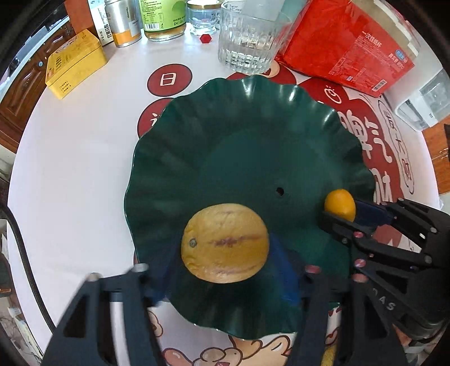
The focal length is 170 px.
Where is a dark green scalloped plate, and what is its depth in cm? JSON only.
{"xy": [241, 135], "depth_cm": 15.0}
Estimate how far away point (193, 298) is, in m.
0.105
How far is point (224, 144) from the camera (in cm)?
14.6
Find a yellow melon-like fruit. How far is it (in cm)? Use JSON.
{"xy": [224, 247], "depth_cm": 8.1}
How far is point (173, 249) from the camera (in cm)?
9.0
